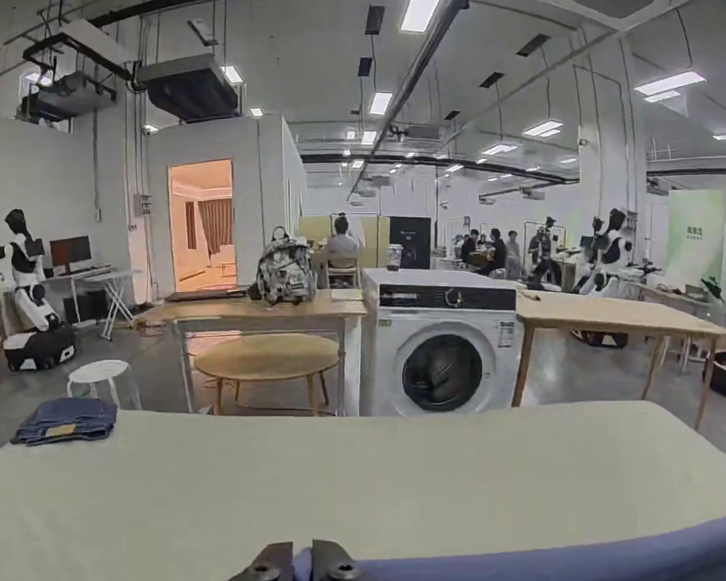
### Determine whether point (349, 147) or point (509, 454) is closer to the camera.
Point (509, 454) is closer.

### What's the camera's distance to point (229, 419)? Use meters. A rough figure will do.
It's 0.9 m away.

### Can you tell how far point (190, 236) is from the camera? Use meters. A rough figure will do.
6.5 m from the camera.

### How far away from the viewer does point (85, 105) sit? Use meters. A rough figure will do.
Point (85, 105) sits about 4.4 m away.

